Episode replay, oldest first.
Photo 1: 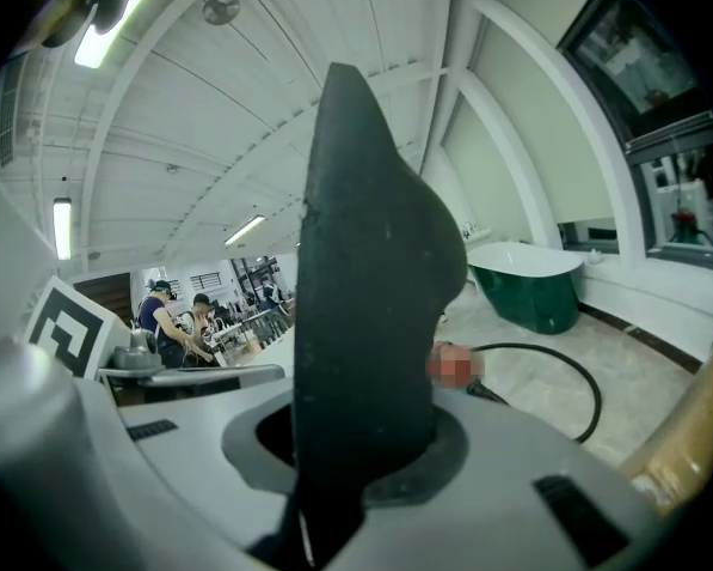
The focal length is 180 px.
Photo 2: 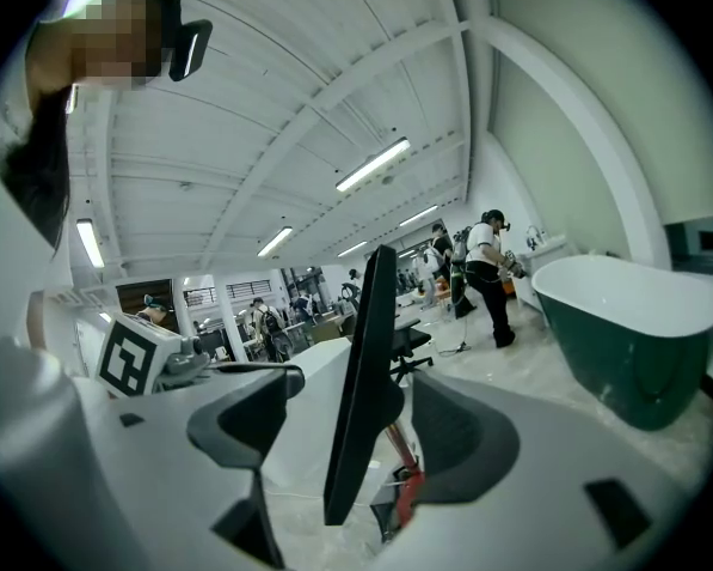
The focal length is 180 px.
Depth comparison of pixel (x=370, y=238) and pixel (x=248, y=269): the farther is pixel (x=370, y=238).
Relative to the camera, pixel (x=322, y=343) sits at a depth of 215 cm.
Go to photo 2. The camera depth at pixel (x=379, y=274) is 15 cm.
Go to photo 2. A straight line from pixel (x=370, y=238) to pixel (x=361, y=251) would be 43 cm long.
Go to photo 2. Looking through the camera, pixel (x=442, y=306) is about 412 cm away.
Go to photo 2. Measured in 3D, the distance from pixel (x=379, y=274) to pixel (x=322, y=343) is 217 cm.
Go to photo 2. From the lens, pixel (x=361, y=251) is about 470 cm away.
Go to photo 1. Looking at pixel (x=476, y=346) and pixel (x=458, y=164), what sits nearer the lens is pixel (x=476, y=346).
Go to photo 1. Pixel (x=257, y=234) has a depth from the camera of 427 cm.
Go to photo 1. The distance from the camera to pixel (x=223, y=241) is 349 cm.
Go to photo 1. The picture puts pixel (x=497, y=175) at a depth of 171 cm.
